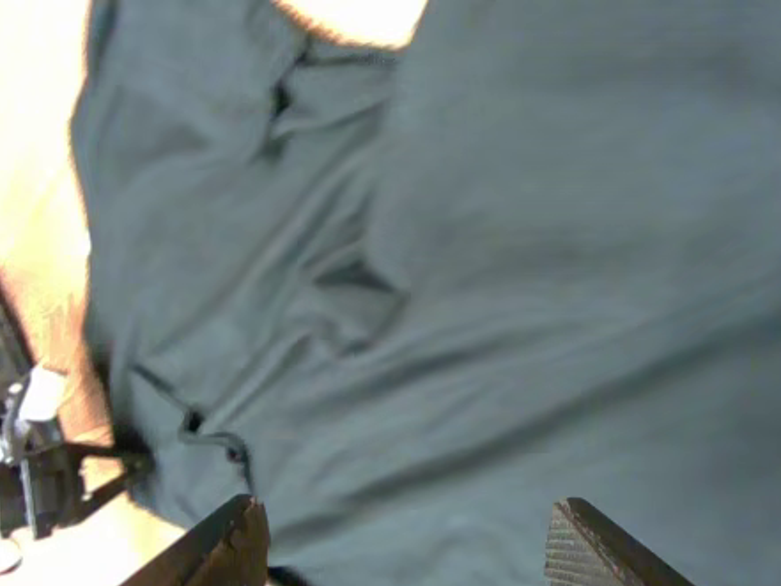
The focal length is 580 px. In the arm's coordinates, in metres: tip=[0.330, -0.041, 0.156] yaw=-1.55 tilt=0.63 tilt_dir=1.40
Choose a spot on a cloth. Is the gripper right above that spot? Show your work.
Cloth: at (588, 266)
Spot straight below the gripper: (656, 300)
Offset right in the picture: about -0.028 m
Offset up in the picture: about 0.009 m
Picture right, in the arm's axes = (cos(yaw), sin(yaw)) = (cos(-1.55), sin(-1.55)) = (0.021, -1.000)
Picture up, in the arm's axes = (-sin(yaw), cos(yaw)) = (1.000, 0.021)
Move = offset right * picture right + offset up * picture up = -0.028 * (0.021, -1.000) + 0.009 * (1.000, 0.021) = (0.008, 0.028) m
Goal = tip + move = (0.330, -0.041) + (0.008, 0.028) = (0.338, -0.013) m
Length of the move = sqrt(0.008^2 + 0.028^2) = 0.029 m
Lined up (within 0.02 m)? 0.029 >= 0.02, so no
